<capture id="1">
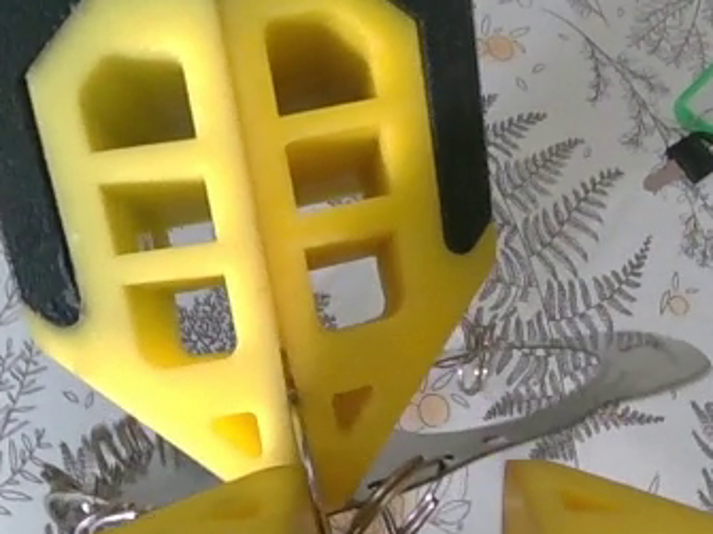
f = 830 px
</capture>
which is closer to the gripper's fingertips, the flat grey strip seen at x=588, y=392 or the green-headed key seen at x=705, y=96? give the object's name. The flat grey strip.
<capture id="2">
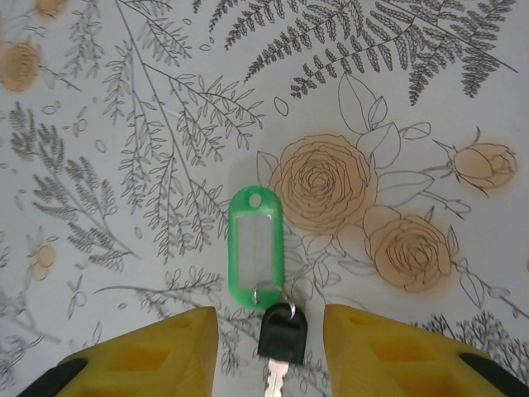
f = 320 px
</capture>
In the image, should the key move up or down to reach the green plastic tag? Up.
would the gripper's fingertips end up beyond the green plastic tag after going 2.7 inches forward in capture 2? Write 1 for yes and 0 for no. 1
